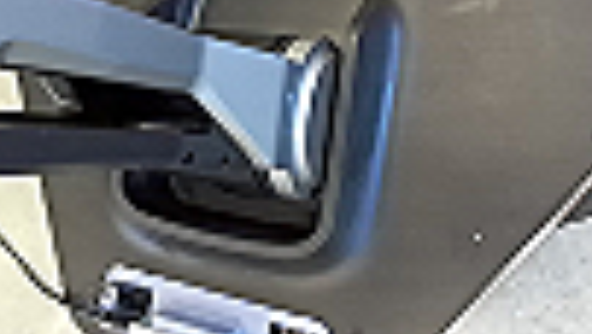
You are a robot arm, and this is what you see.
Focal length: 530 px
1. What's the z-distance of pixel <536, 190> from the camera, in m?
approximately 0.36m
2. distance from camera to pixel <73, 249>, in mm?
approximately 537mm
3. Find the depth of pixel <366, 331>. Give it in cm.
approximately 40cm
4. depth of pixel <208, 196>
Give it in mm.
approximately 516mm
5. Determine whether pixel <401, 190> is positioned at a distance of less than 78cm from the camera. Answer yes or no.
yes
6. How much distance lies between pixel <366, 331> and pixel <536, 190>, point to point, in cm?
approximately 16cm
